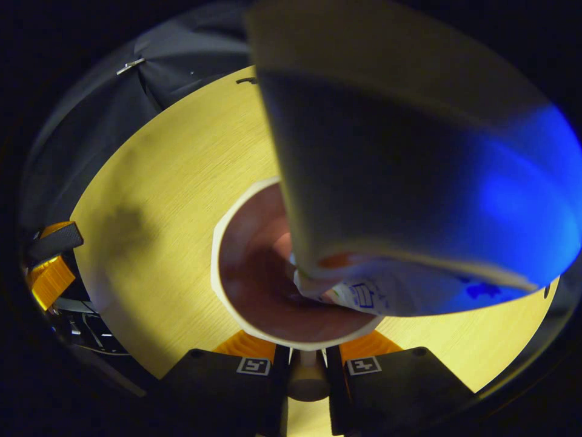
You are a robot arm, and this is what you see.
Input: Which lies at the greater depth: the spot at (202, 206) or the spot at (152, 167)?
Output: It would be the spot at (152, 167).
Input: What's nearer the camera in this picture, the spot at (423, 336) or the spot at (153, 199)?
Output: It looks like the spot at (423, 336) is nearer.
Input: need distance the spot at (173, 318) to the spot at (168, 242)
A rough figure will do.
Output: About 10 cm apart.
